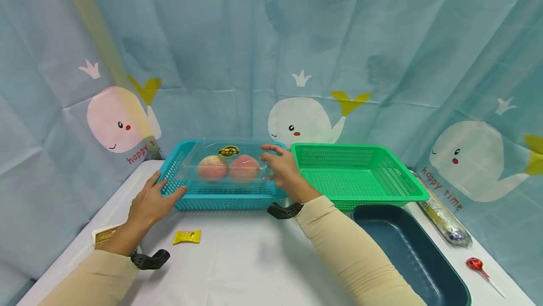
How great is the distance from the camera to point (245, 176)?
47.9 centimetres

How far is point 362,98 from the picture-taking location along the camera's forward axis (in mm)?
586

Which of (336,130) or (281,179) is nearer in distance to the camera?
(281,179)

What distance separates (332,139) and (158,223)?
0.584m

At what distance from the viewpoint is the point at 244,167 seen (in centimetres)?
47.9

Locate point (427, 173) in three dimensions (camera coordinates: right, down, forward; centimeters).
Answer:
(53.6, 8.2, 70.1)

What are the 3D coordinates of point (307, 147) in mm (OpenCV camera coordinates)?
(104, -20, 679)

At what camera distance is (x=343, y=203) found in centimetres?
54.0

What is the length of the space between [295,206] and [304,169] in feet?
1.134

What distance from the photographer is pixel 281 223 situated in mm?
523

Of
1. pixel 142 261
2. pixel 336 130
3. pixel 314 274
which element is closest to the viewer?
pixel 142 261

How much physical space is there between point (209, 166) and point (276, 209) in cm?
21.2

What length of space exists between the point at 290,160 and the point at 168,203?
11.10 inches

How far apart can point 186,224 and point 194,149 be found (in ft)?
0.712

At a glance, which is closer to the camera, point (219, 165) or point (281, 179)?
point (281, 179)

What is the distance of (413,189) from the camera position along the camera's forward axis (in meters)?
0.550

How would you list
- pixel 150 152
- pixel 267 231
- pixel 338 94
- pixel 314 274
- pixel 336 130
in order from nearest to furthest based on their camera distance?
pixel 314 274 → pixel 267 231 → pixel 338 94 → pixel 336 130 → pixel 150 152

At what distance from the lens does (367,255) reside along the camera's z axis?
0.985ft

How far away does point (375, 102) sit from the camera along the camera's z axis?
59.5 cm

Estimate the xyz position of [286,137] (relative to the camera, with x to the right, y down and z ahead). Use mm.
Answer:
(33, -59, 666)

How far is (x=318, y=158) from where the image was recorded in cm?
70.6

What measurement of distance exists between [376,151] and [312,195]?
432 mm

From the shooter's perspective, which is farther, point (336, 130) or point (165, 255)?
point (336, 130)
